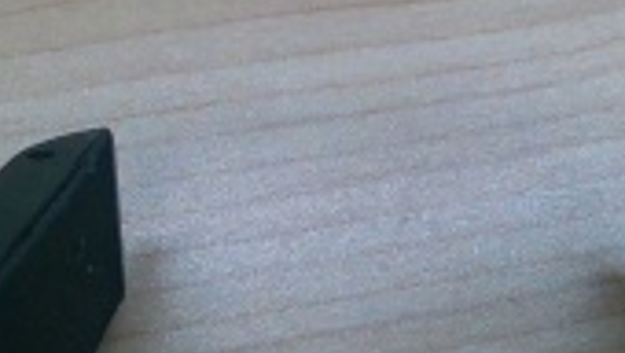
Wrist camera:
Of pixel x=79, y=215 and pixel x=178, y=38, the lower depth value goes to pixel x=79, y=215.
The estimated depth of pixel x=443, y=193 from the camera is 0.116 meters.
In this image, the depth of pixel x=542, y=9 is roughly 0.130 meters.
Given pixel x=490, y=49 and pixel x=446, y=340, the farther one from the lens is pixel x=490, y=49.
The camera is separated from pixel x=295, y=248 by 0.113 meters.
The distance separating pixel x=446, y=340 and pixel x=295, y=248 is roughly 0.024 meters.
